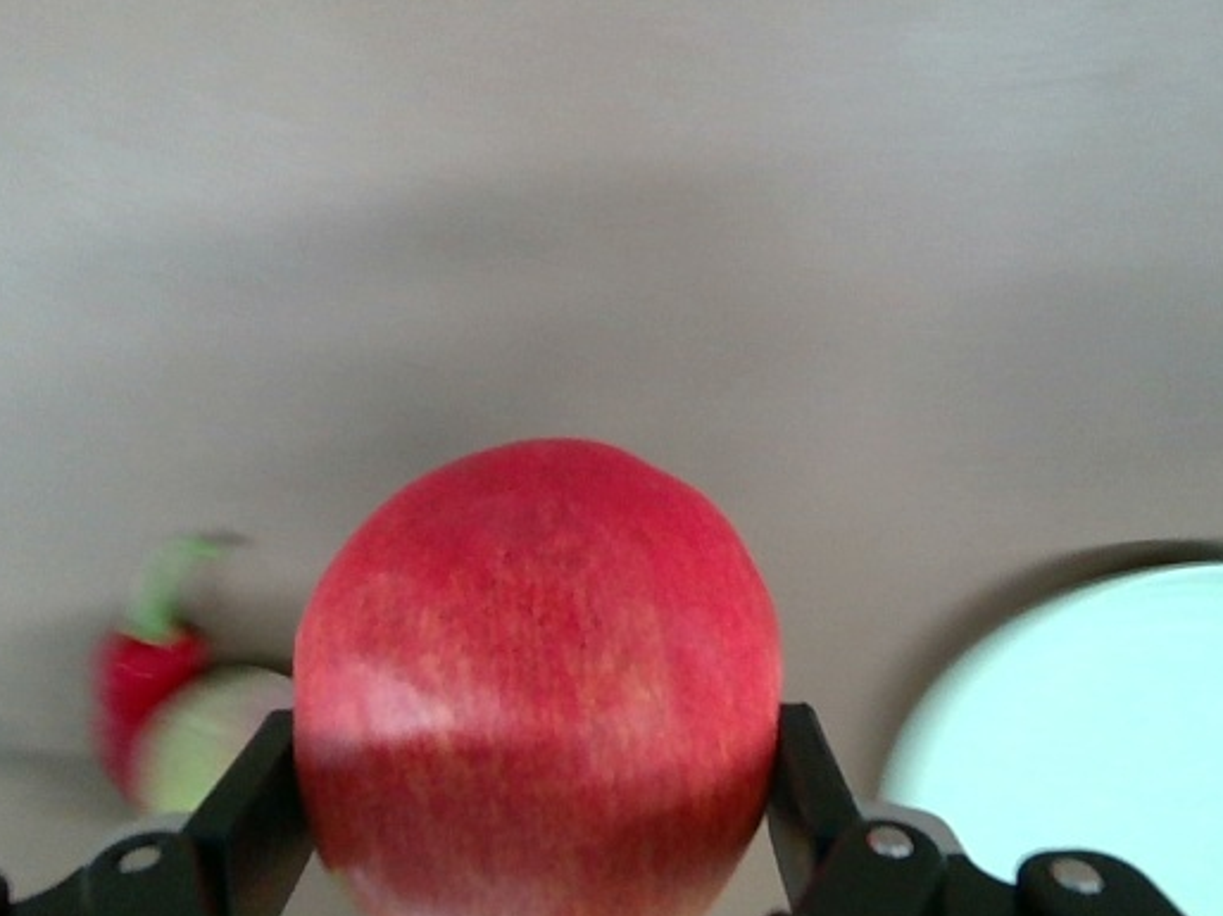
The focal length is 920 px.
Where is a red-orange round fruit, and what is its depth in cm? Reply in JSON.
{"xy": [541, 657], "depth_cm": 11.9}
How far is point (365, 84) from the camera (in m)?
0.35
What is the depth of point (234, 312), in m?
0.38
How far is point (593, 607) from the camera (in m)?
0.12
